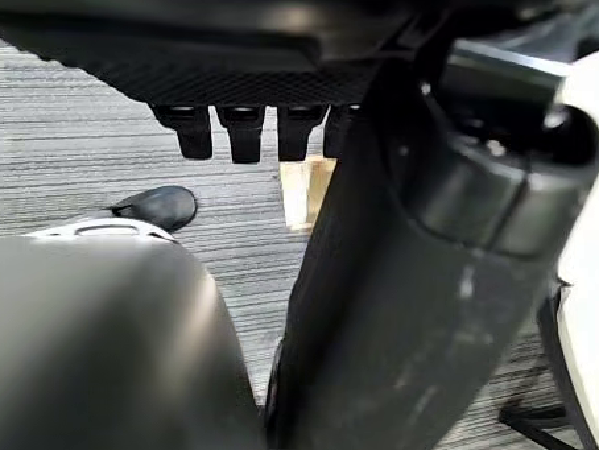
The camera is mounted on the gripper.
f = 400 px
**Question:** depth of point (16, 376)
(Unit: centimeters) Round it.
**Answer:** 10 cm, roughly.

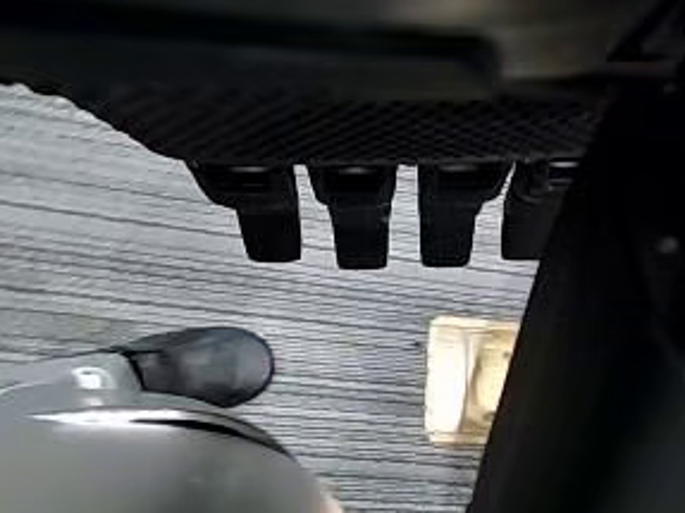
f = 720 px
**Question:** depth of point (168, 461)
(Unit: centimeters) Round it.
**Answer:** 11 cm, roughly.

